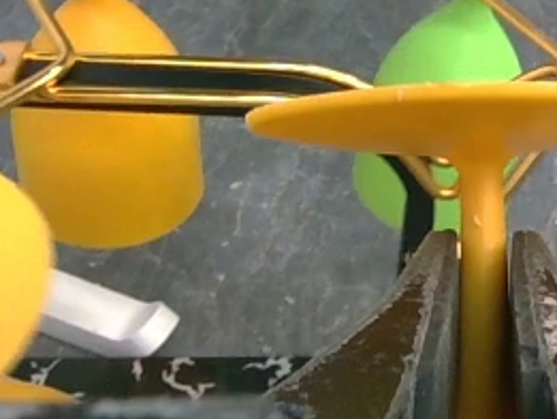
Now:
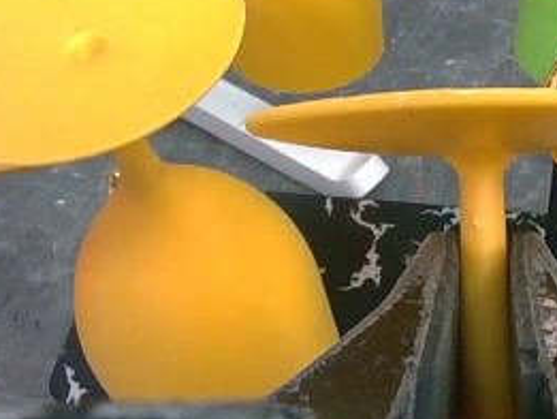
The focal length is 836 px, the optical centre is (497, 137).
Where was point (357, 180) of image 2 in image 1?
[144, 337]
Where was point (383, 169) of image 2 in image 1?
[171, 321]
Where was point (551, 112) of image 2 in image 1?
moved
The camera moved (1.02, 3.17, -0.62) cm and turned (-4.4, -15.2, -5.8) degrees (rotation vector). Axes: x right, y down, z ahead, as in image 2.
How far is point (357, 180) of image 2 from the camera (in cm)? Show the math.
Match in image 1: (144, 337)
Lens distortion: small
With the camera's turn undone = (144, 337) rotated by (4.4, 15.2, 5.8) degrees = (373, 235)
Parallax in y = 235 - 180 = 55 px
Pixels from centre = 235 - 137 = 98 px
Depth = (focal length * move down - pixels from centre * move ahead) / parallax = (836 * 3.17 - 98 * (-0.62)) / 55 = (2650.12 - (-60.76)) / 55 = 2710.88 / 55 = 49.3 cm
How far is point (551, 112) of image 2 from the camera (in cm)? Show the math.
Match in image 1: it moved, so can't triangulate
Estimated depth ~ 11.7 cm
